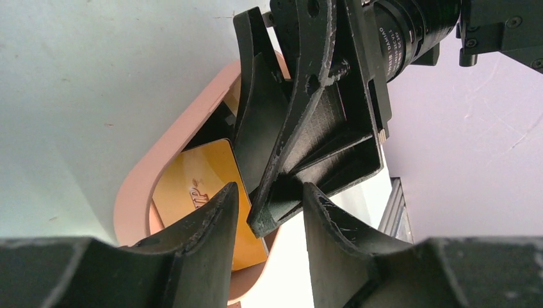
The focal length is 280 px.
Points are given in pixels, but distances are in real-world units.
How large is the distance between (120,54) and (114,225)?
0.10 m

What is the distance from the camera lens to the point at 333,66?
0.410ft

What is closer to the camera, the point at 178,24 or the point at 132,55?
the point at 132,55

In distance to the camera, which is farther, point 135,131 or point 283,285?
point 283,285

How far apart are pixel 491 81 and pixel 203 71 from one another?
56.3cm

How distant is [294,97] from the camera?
0.419 ft

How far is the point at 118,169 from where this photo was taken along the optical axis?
0.518ft

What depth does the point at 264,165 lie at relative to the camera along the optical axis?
17.5cm

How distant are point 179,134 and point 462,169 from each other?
660 millimetres

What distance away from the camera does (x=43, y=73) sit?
0.13m

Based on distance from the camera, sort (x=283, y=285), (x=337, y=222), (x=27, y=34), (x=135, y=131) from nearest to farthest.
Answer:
1. (x=337, y=222)
2. (x=27, y=34)
3. (x=135, y=131)
4. (x=283, y=285)

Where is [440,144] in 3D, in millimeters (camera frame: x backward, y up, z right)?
(-613, 23, 376)

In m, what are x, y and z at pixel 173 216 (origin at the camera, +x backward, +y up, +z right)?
(-0.172, -0.038, -0.062)

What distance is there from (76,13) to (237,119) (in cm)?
10.4

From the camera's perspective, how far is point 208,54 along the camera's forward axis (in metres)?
0.22

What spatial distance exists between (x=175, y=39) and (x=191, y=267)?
0.18m

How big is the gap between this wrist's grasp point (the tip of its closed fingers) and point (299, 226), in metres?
0.17

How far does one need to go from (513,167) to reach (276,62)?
2.073 ft

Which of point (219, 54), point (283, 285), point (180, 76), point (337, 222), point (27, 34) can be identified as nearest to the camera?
point (337, 222)

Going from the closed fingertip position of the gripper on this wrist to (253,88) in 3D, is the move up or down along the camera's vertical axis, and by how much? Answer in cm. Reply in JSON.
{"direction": "up", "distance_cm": 5.8}

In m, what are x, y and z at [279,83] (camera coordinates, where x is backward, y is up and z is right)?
(-0.173, 0.045, 0.004)

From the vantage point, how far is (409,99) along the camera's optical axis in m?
0.60

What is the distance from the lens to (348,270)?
57mm

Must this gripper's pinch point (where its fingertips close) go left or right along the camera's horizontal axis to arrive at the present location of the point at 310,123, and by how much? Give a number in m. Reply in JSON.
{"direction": "right", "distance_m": 0.020}

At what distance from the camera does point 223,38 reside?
0.24 m

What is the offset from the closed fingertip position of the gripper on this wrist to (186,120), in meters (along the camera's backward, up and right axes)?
(-0.014, 0.038, -0.050)
